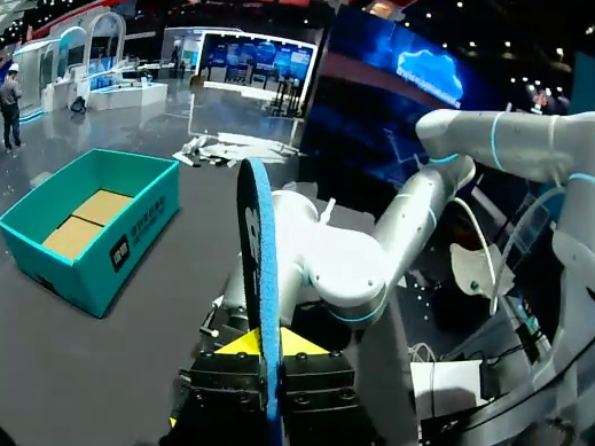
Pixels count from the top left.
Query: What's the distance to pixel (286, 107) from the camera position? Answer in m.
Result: The camera is 5.377 m from pixel (286, 107).
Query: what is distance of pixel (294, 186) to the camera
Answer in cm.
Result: Pixel (294, 186) sits about 264.5 cm away.
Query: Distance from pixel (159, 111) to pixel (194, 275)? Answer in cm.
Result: Approximately 479.9 cm.
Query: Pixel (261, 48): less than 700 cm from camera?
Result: yes
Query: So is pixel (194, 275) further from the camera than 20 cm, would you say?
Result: yes
